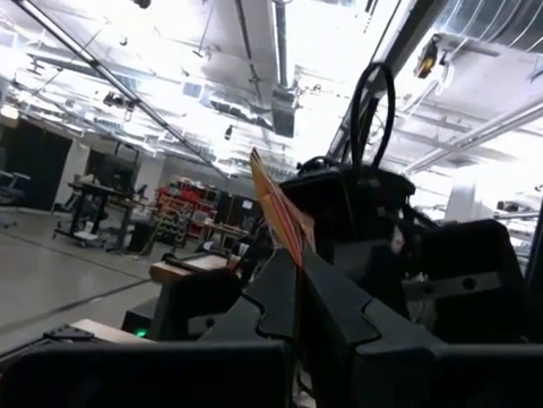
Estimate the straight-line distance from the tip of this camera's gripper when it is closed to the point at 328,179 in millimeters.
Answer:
130

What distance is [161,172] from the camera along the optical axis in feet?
18.351

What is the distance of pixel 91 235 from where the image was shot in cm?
544.6

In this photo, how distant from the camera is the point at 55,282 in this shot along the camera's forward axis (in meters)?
3.536

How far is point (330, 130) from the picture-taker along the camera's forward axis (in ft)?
16.210

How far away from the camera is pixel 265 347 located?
35 millimetres

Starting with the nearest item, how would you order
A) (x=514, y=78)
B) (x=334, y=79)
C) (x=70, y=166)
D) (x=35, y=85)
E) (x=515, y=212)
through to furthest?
(x=514, y=78)
(x=334, y=79)
(x=515, y=212)
(x=35, y=85)
(x=70, y=166)

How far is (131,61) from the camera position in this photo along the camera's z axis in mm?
4946

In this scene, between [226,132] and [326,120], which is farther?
[226,132]

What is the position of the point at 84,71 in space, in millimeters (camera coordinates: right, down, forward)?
(-2531, -1782, 4919)

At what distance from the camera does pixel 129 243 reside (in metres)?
5.459

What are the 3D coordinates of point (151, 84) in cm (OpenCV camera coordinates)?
(-170.7, -169.1, 518.0)

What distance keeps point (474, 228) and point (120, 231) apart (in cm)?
575.3

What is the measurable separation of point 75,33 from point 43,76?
2.751ft

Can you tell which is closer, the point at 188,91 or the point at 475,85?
the point at 475,85

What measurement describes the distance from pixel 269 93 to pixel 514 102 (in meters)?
2.653

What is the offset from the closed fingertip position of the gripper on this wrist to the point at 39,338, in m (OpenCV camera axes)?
(-0.396, 0.203, 0.490)

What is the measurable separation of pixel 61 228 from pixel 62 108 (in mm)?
1760

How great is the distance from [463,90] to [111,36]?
4043mm

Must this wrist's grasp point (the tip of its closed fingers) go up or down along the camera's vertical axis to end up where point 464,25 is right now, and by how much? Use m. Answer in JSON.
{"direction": "up", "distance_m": 1.101}

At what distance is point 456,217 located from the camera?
14.718 ft

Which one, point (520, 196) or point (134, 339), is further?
point (520, 196)

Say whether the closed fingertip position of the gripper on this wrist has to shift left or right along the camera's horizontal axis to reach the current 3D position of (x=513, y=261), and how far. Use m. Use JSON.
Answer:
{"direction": "right", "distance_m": 0.116}

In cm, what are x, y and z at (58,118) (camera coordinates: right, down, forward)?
(-313.6, -125.6, 534.3)

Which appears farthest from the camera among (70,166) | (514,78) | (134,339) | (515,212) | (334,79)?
(70,166)

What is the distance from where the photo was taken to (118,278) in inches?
168.37

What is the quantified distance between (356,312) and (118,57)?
563.6 cm
